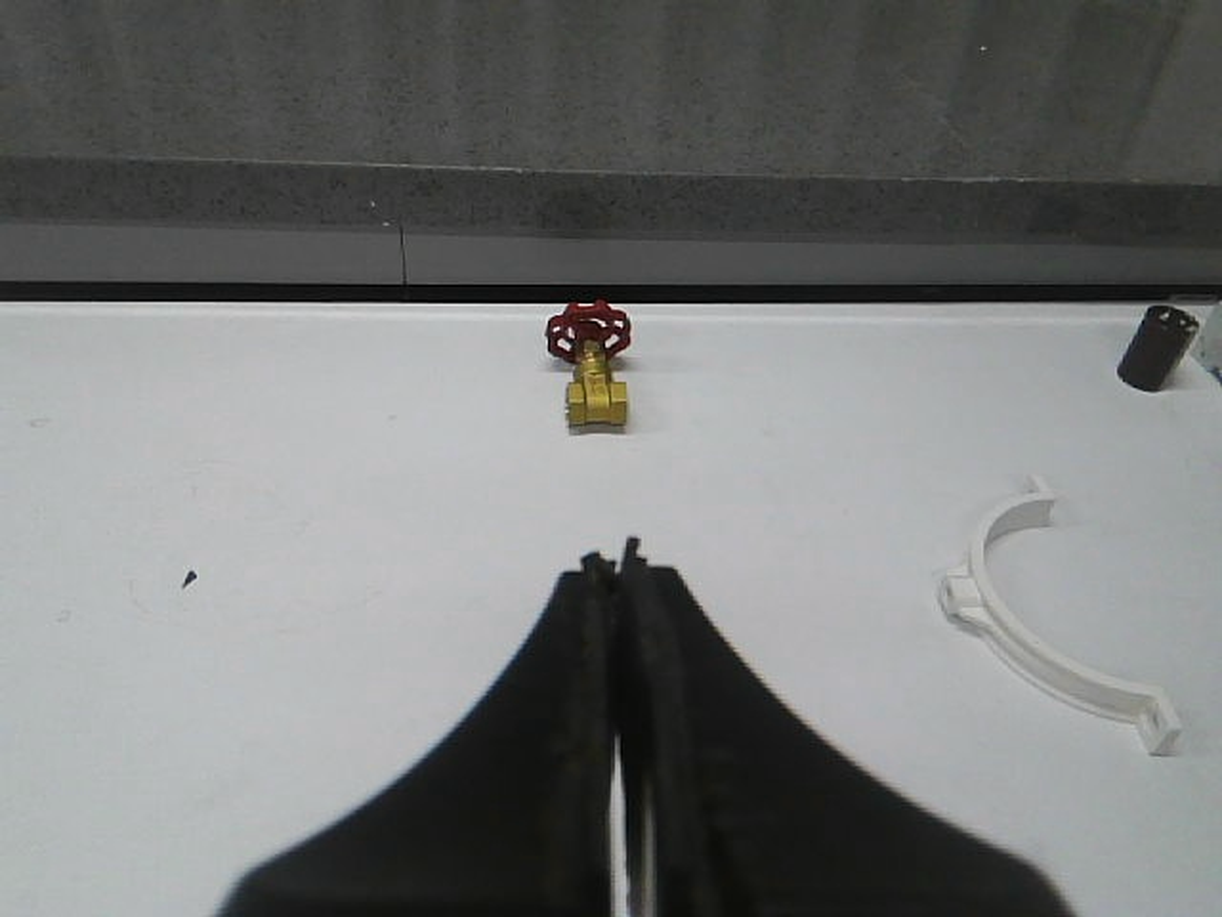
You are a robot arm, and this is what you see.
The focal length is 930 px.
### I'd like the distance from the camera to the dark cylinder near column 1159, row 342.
Estimated at 57.3cm.

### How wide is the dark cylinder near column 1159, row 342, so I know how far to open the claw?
That'd be about 2.9cm.

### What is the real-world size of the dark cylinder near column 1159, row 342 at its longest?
Best guess, 5.1cm.

